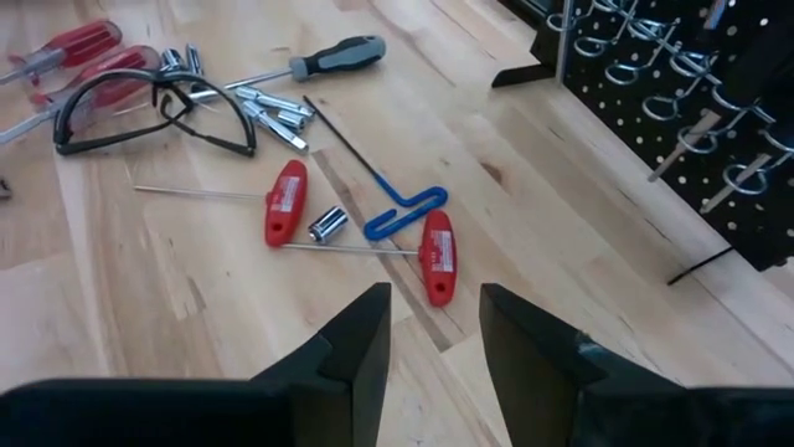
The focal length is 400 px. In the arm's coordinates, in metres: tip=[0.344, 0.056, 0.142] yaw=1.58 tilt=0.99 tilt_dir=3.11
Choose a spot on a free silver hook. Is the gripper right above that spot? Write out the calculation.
Free silver hook: at (660, 109)
Spot straight below the gripper: (402, 413)
Gap right in the picture: about 0.204 m
Gap up in the picture: about 0.214 m
Picture right, in the arm's axes = (cos(yaw), sin(yaw)) = (cos(1.58), sin(1.58)) = (-0.009, 1.000)
Picture up, in the arm's axes = (-sin(yaw), cos(yaw)) = (-1.000, -0.009)
Move = gap right * picture right + gap up * picture up = 0.204 * (-0.009, 1.000) + 0.214 * (-1.000, -0.009) = (-0.216, 0.202) m
New position = tip + move = (0.344, 0.056) + (-0.216, 0.202) = (0.128, 0.258) m
Length of the move = sqrt((-0.216)^2 + 0.202^2) = 0.296 m
Lined up (within 0.02 m)? 0.296 >= 0.02, so no
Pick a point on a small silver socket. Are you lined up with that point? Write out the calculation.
Small silver socket: at (328, 224)
Spot straight below the gripper: (402, 413)
Gap right in the picture: about -0.054 m
Gap up in the picture: about 0.121 m
Picture right, in the arm's axes = (cos(yaw), sin(yaw)) = (cos(1.58), sin(1.58)) = (-0.009, 1.000)
Picture up, in the arm's axes = (-sin(yaw), cos(yaw)) = (-1.000, -0.009)
Move = gap right * picture right + gap up * picture up = -0.054 * (-0.009, 1.000) + 0.121 * (-1.000, -0.009) = (-0.121, -0.055) m
New position = tip + move = (0.344, 0.056) + (-0.121, -0.055) = (0.223, 0.001) m
Length of the move = sqrt((-0.121)^2 + (-0.055)^2) = 0.133 m
Lined up (within 0.02 m)? 0.133 >= 0.02, so no
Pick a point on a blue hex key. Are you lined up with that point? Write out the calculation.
Blue hex key: at (403, 211)
Spot straight below the gripper: (402, 413)
Gap right in the picture: about 0.001 m
Gap up in the picture: about 0.147 m
Picture right, in the arm's axes = (cos(yaw), sin(yaw)) = (cos(1.58), sin(1.58)) = (-0.009, 1.000)
Picture up, in the arm's axes = (-sin(yaw), cos(yaw)) = (-1.000, -0.009)
Move = gap right * picture right + gap up * picture up = 0.001 * (-0.009, 1.000) + 0.147 * (-1.000, -0.009) = (-0.147, 0.000) m
New position = tip + move = (0.344, 0.056) + (-0.147, 0.000) = (0.197, 0.056) m
Length of the move = sqrt((-0.147)^2 + 0.000^2) = 0.147 m
Lined up (within 0.02 m)? 0.147 >= 0.02, so no
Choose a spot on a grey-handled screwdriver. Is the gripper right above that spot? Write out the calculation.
Grey-handled screwdriver: at (335, 56)
Spot straight below the gripper: (402, 413)
Gap right in the picture: about -0.067 m
Gap up in the picture: about 0.316 m
Picture right, in the arm's axes = (cos(yaw), sin(yaw)) = (cos(1.58), sin(1.58)) = (-0.009, 1.000)
Picture up, in the arm's axes = (-sin(yaw), cos(yaw)) = (-1.000, -0.009)
Move = gap right * picture right + gap up * picture up = -0.067 * (-0.009, 1.000) + 0.316 * (-1.000, -0.009) = (-0.315, -0.070) m
New position = tip + move = (0.344, 0.056) + (-0.315, -0.070) = (0.029, -0.014) m
Length of the move = sqrt((-0.315)^2 + (-0.070)^2) = 0.323 m
Lined up (within 0.02 m)? 0.323 >= 0.02, so no
